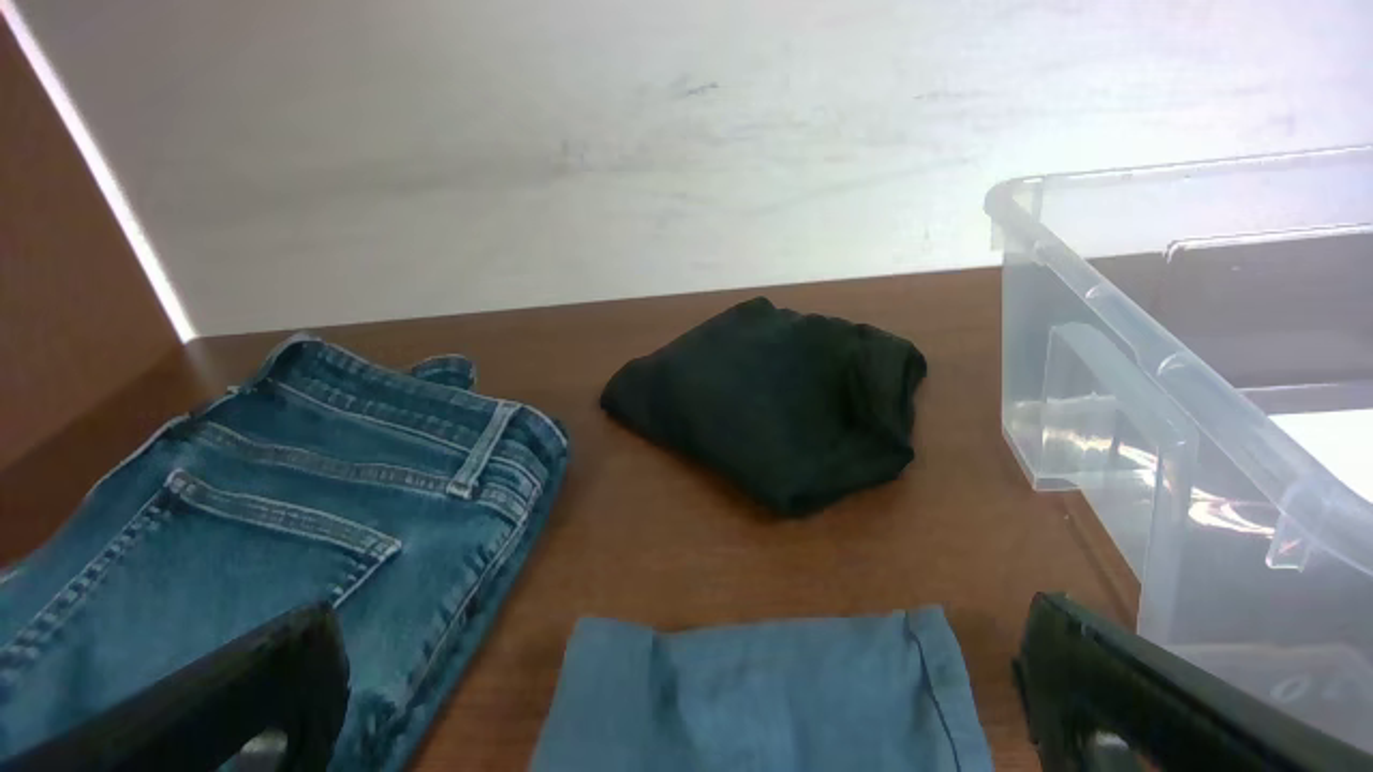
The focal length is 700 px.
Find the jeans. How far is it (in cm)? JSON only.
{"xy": [350, 490], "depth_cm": 34.8}
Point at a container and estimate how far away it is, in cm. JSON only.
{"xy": [1189, 269], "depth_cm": 36.1}
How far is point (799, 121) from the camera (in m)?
0.55
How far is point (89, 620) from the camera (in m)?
0.30
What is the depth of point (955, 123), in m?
0.55
